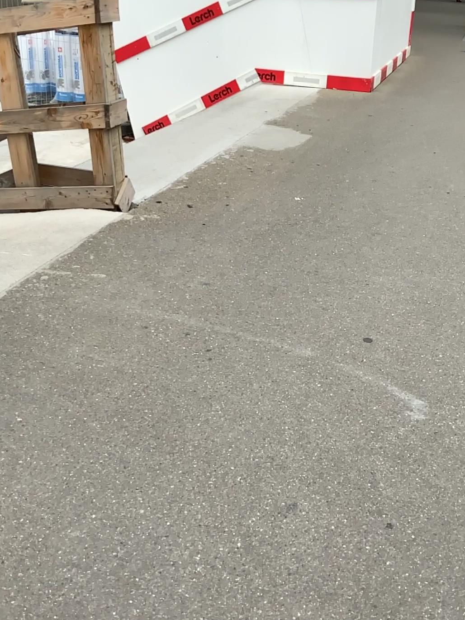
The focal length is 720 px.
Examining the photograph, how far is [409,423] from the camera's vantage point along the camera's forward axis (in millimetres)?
2332

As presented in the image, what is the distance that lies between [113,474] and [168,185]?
107 inches

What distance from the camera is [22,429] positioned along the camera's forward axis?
2247 millimetres

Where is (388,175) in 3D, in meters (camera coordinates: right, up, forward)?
(1.05, 0.91, 4.81)

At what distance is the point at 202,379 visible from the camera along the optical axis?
255 cm

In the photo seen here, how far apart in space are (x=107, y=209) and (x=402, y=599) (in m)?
2.96

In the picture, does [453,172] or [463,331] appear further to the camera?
[453,172]

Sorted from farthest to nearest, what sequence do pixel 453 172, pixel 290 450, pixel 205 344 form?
pixel 453 172 > pixel 205 344 > pixel 290 450

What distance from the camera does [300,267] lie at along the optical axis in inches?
136

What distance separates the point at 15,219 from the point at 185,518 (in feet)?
8.50

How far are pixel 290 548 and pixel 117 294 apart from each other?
1600 millimetres

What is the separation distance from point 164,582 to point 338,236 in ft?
8.06

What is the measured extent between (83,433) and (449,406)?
1215 millimetres

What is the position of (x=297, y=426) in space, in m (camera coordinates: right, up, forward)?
(0.21, -0.37, 2.30)

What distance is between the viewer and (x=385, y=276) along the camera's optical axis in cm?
337

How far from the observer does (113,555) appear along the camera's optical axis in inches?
70.9

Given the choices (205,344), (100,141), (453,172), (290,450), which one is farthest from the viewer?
(453,172)

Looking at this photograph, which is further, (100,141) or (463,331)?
(100,141)

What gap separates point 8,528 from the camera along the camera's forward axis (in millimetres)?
1876

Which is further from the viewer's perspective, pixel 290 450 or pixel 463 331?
pixel 463 331

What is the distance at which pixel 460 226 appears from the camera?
4033mm

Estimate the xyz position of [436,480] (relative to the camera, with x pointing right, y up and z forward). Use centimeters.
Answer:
(59, -50, 208)

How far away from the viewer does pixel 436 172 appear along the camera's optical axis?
4.91 meters
